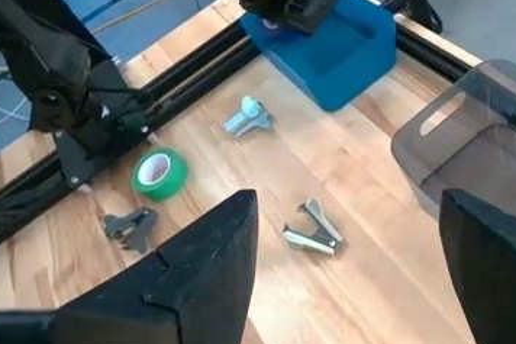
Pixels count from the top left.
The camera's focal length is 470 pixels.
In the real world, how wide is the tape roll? About 59 mm
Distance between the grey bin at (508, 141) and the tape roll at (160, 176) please About 389 mm
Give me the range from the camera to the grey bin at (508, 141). About 462 mm
